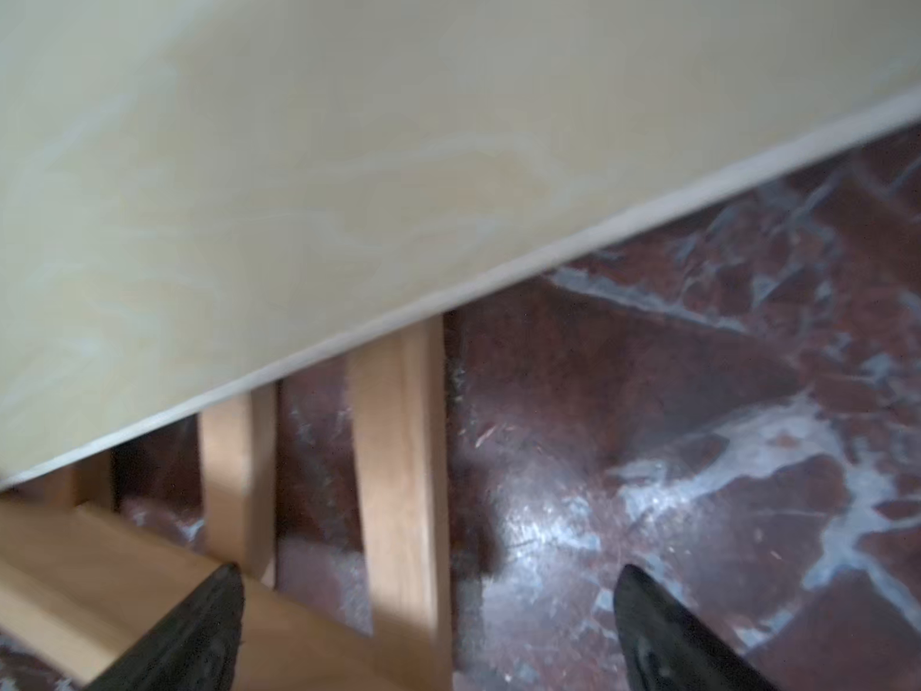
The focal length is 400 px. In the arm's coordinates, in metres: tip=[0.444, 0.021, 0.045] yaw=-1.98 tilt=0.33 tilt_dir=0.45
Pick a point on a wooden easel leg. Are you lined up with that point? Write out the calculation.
Wooden easel leg: at (240, 421)
Spot straight below the gripper: (428, 580)
Offset right in the image ~ -0.063 m
Offset up in the image ~ 0.025 m
Image right, in the arm's axes = (cos(yaw), sin(yaw)) = (cos(-1.98), sin(-1.98)) = (-0.398, -0.917)
Image up, in the arm's axes = (-sin(yaw), cos(yaw)) = (0.917, -0.398)
Move = offset right * image right + offset up * image up = -0.063 * (-0.398, -0.917) + 0.025 * (0.917, -0.398) = (0.048, 0.048) m
Goal = tip + move = (0.444, 0.021) + (0.048, 0.048) = (0.492, 0.069) m
Distance to move = sqrt(0.048**2 + 0.048**2) = 0.068 m
Lined up (within 0.02 m)? 0.068 >= 0.02, so no
